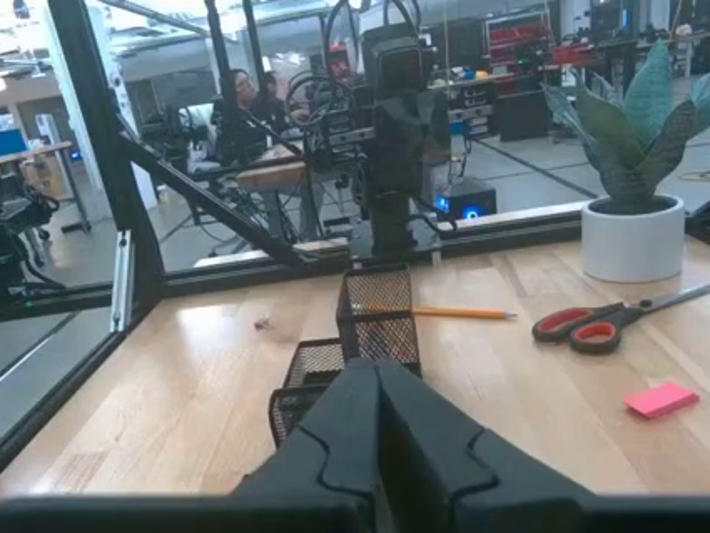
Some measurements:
Turning the image 90 degrees counterclockwise, in which half would the pink eraser seen at (660, 400) land, top or bottom?
=> top
To centre the red-handled scissors seen at (590, 326) in the photo, should the camera be panned right or left?
=> right
